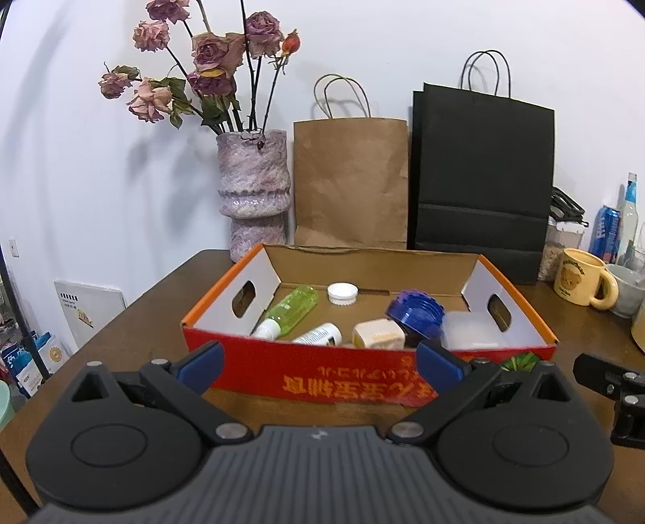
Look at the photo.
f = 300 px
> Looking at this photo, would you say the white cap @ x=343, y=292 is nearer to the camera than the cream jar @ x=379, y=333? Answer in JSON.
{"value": false}
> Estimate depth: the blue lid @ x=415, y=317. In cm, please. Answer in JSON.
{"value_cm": 30.2}
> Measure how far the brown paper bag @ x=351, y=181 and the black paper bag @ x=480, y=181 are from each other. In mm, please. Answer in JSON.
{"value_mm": 220}
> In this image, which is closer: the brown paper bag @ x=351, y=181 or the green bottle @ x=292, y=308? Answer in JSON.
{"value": "green bottle"}
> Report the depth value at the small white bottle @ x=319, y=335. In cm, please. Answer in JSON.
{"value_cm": 29.6}
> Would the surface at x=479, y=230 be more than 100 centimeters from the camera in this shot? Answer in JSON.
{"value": false}
